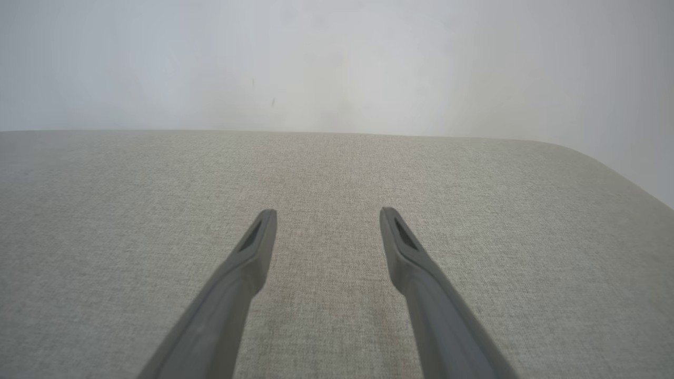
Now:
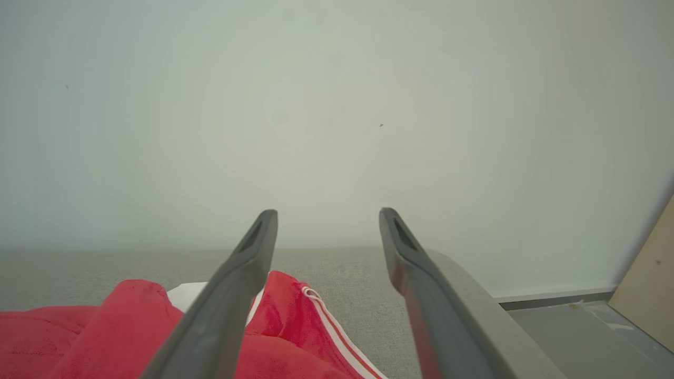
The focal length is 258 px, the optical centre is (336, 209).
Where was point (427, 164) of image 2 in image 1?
[566, 34]
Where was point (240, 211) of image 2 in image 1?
[321, 97]
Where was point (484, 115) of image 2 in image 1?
out of view
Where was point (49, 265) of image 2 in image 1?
[132, 133]
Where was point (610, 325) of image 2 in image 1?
out of view
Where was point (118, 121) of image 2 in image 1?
out of view
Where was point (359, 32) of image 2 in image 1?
out of view
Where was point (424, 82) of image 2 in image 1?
out of view
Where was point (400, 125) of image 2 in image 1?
out of view
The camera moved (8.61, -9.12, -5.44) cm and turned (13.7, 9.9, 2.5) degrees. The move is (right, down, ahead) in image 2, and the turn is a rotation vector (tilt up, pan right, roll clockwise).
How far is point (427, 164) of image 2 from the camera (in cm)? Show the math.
Match in image 1: (566, 34)
Lens distortion: too large to triangulate
Depth by eye ≈ 56.7 cm
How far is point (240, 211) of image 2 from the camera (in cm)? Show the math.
Match in image 1: (321, 97)
Lens distortion: small
Without the rotation = (321, 97) rotated by (-13.7, -9.9, -2.5) degrees = (274, 164)
Disparity in y = 164 − 211 = -47 px
Pixels from centre = 164 − 209 = -45 px
Depth = (focal length × move down − pixels from centre × move ahead) / disparity = (258 × (-9.12) − (-45) × (-5.44)) / (-47) = (-2352.96 − 244.8) / (-47) = -2597.76 / (-47) = 55.3 cm
